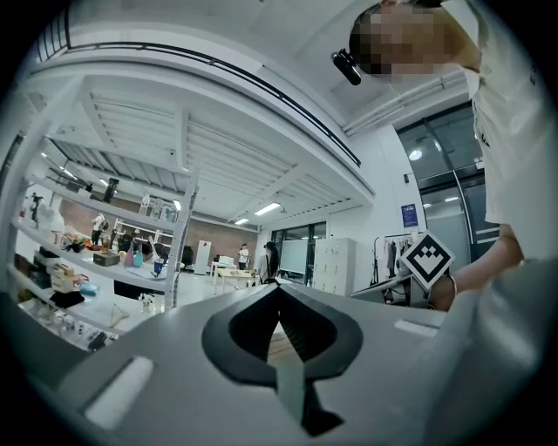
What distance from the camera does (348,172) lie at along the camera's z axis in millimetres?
2206

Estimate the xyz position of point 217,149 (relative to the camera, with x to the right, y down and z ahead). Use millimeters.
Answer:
(-1084, -1261, 2006)

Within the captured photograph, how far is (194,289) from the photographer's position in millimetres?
3250

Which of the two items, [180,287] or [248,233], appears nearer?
[180,287]

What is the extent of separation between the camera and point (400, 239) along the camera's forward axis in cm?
201.1

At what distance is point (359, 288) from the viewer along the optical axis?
2.630 metres

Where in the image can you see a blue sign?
(410, 215)

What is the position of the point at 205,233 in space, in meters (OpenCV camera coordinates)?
(-3.437, 0.576, 5.603)

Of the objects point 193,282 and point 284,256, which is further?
point 284,256

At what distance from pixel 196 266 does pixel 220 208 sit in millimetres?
2877

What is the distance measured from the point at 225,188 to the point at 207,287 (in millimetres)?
3223

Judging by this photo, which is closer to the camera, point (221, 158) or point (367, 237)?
point (221, 158)

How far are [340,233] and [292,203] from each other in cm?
167.1

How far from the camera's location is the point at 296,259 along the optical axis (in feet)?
16.310

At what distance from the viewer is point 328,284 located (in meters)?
2.882

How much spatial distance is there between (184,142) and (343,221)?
156.62 inches

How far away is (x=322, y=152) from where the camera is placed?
5.873ft

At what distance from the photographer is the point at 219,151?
2054 mm
